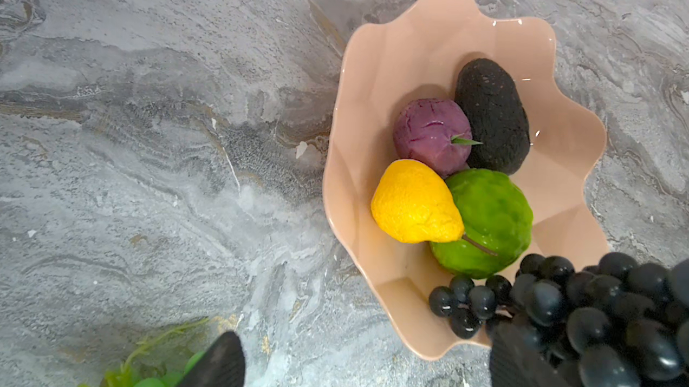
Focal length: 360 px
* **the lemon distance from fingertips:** 5.5 inches.
